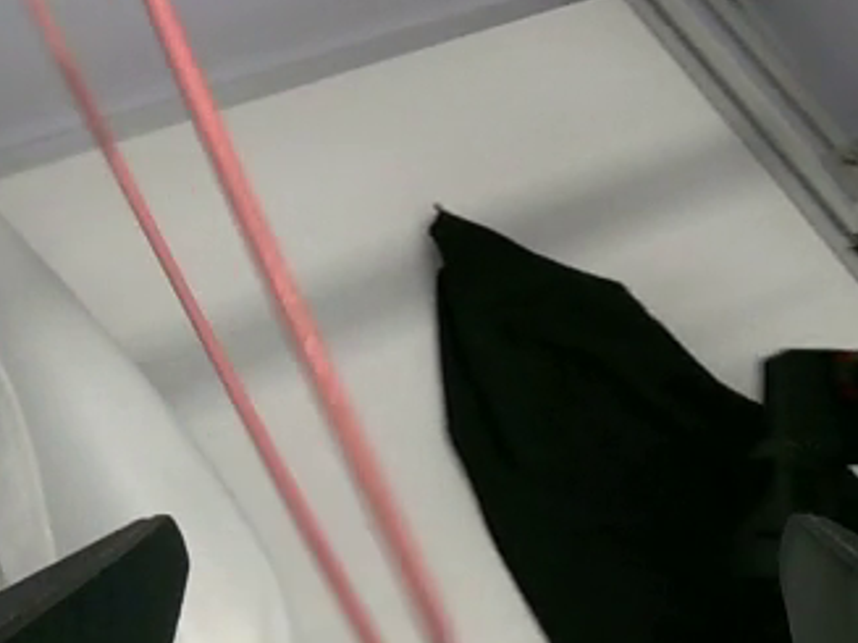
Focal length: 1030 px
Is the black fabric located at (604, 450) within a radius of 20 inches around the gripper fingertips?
yes
